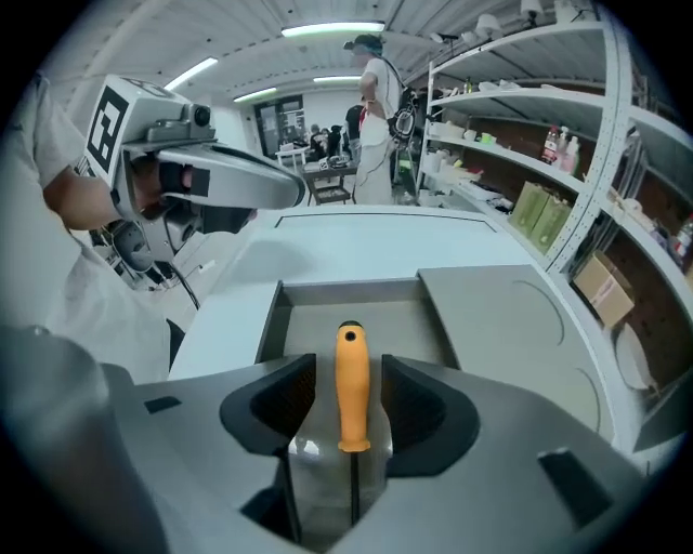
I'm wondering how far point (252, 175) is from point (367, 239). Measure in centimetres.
About 21.1 centimetres
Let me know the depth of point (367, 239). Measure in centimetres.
About 27.4 centimetres
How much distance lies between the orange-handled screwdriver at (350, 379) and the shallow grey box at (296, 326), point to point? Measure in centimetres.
About 8.0 centimetres
